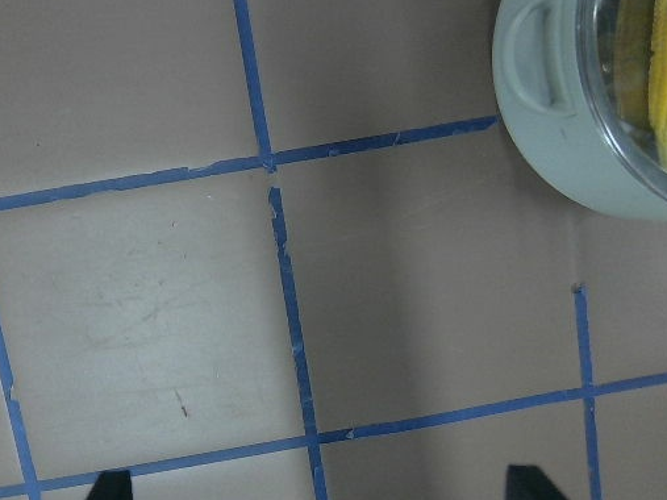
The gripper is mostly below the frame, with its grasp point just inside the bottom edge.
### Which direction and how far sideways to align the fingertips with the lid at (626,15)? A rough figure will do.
23 cm right.

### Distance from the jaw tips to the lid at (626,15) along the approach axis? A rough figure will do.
27 cm.

